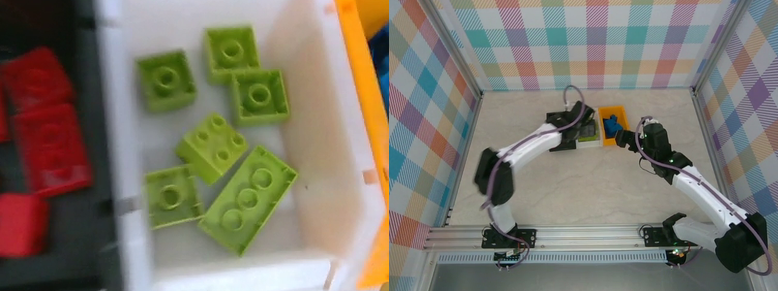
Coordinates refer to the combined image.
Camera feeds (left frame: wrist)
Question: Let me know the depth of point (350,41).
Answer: Roughly 211 mm

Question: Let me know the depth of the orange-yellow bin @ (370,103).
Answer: Roughly 203 mm

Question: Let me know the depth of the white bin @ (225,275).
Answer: Roughly 205 mm

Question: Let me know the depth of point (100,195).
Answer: Roughly 173 mm

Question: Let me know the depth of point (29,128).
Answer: Roughly 232 mm

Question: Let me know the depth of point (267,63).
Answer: Roughly 285 mm

